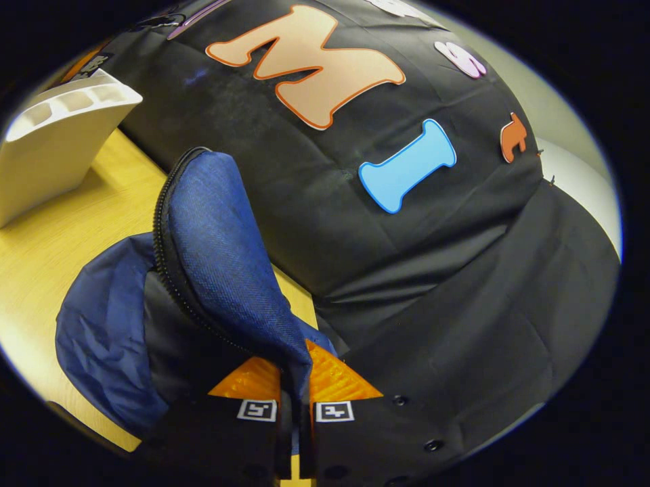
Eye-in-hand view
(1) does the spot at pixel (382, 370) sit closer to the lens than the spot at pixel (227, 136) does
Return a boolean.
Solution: False
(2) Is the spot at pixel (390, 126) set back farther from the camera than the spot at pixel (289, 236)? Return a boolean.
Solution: False
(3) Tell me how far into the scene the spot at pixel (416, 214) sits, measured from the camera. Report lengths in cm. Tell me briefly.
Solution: Maybe 48.5 cm.
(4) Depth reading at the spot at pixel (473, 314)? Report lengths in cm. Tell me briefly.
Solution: It's about 48.9 cm away.
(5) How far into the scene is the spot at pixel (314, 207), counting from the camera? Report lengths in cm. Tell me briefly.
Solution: 45.5 cm.
